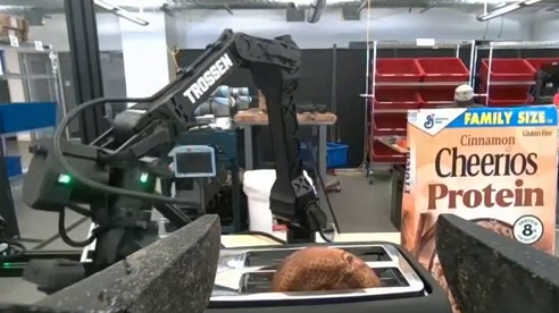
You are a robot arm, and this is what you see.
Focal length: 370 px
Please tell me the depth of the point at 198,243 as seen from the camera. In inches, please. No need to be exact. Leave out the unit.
3

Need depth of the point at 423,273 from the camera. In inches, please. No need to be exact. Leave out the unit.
12

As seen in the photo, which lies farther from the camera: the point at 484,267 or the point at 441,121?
point at 441,121

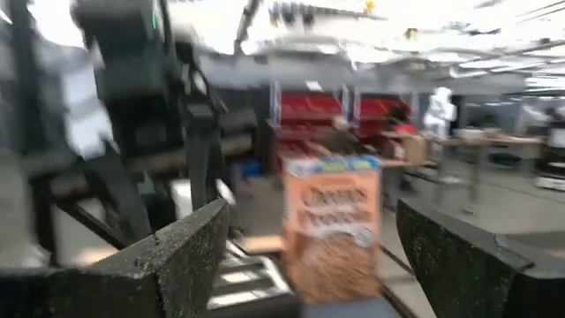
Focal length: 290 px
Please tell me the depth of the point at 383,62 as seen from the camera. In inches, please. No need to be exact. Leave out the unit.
172

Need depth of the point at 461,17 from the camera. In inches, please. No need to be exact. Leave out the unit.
152

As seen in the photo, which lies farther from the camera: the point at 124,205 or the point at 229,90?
point at 229,90

